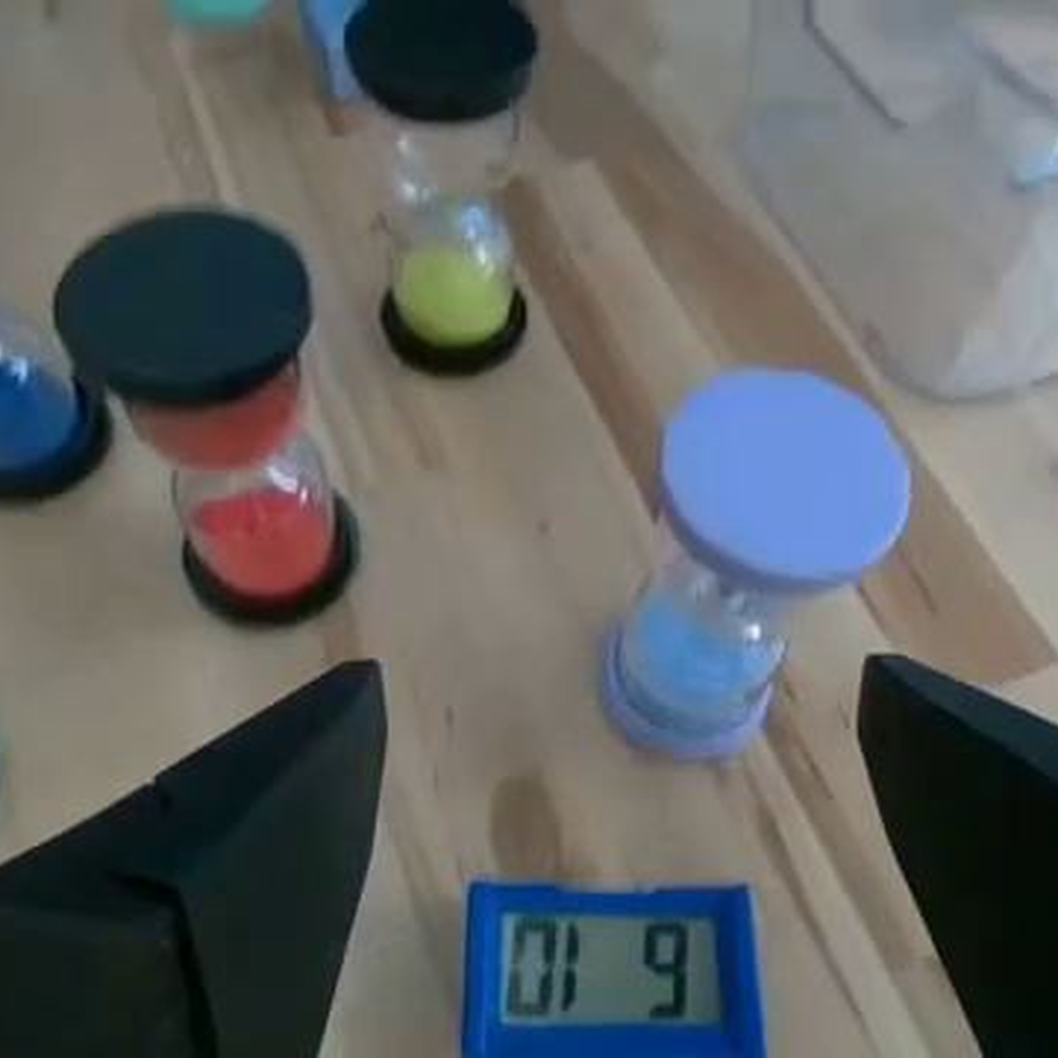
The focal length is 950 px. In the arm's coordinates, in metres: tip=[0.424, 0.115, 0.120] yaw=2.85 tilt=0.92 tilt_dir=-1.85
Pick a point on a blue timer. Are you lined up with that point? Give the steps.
Blue timer: pixel (615, 962)
Spot straight below the gripper: (602, 899)
Gap right in the picture ≈ 0.003 m
Gap up in the picture ≈ -0.013 m
Picture right, in the arm's axes = (cos(yaw), sin(yaw)) = (cos(2.85), sin(2.85)) = (-0.958, 0.287)
Picture up, in the arm's axes = (-sin(yaw), cos(yaw)) = (-0.287, -0.958)
Move = gap right × picture right + gap up × picture up = 0.003 × (-0.958, 0.287) + (-0.013) × (-0.287, -0.958) = (0.001, 0.013) m
Target = tip + move = (0.424, 0.115) + (0.001, 0.013) = (0.425, 0.128) m
Length of the move = √(0.001² + 0.013²) = 0.013 m
Lined up (within 0.02 m)? 0.013 < 0.02, so yes
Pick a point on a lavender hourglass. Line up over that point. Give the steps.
Lavender hourglass: pixel (747, 559)
Spot straight below the gripper: (602, 899)
Gap right in the picture ≈ 0.021 m
Gap up in the picture ≈ 0.038 m
Picture right, in the arm's axes = (cos(yaw), sin(yaw)) = (cos(2.85), sin(2.85)) = (-0.958, 0.287)
Picture up, in the arm's axes = (-sin(yaw), cos(yaw)) = (-0.287, -0.958)
Move = gap right × picture right + gap up × picture up = 0.021 × (-0.958, 0.287) + 0.038 × (-0.287, -0.958) = (-0.031, -0.030) m
Target = tip + move = (0.424, 0.115) + (-0.031, -0.030) = (0.393, 0.085) m
Length of the move = √((-0.031)² + (-0.030)²) = 0.043 m
Already lined up (within 0.02 m)? 0.043 ≥ 0.02, so no
